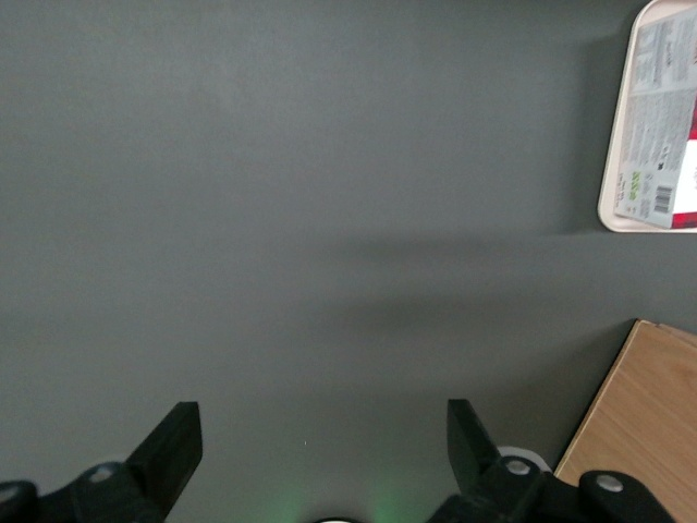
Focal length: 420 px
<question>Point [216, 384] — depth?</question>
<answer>roughly 0.573 m</answer>
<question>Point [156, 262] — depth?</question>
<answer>roughly 0.519 m</answer>
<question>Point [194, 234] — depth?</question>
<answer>roughly 0.512 m</answer>
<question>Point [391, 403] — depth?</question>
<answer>roughly 0.599 m</answer>
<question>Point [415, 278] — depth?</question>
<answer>roughly 0.545 m</answer>
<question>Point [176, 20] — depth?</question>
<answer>roughly 0.444 m</answer>
